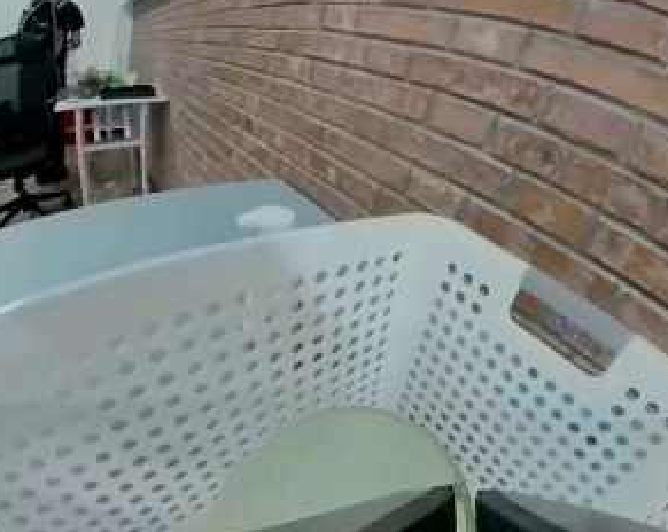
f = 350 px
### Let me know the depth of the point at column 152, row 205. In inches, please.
~27.1 inches.

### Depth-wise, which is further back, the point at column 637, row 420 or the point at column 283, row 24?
The point at column 283, row 24.

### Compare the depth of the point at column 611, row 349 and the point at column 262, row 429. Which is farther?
The point at column 262, row 429.

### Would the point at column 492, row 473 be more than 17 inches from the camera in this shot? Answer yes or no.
No.

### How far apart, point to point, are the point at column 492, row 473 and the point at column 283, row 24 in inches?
~38.2 inches.

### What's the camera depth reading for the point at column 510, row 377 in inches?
~8.0 inches.

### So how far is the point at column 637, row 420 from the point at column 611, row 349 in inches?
~1.8 inches.

